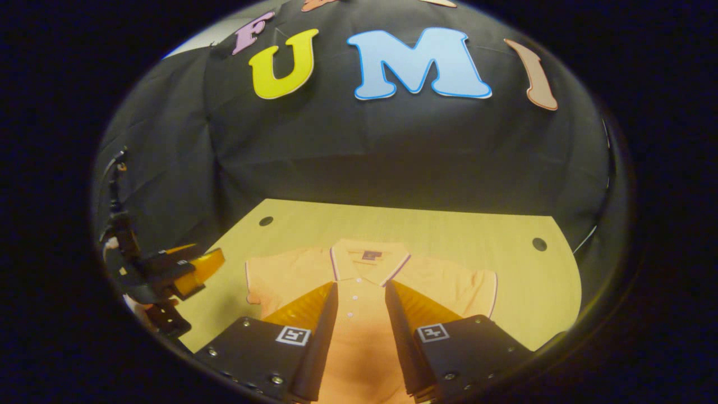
distance camera point (247, 107)
(in centimetres) No need to be exact. Digits only. 50
Checking: how far is the wooden table at (449, 230) from the orange polo shirt at (443, 286)? (in centimetres) No need to be exact. Digits only. 18
Checking: how far is the orange polo shirt at (443, 286) from my camera right now? (in centimetres) No need to be exact. Digits only. 27
Report the depth value at the wooden table at (449, 230). (in centimetres) No need to be exact. Digits only. 40
Along the viewing direction, how far away is point (360, 103)? (in centimetres) No need to be exact. Digits only. 41
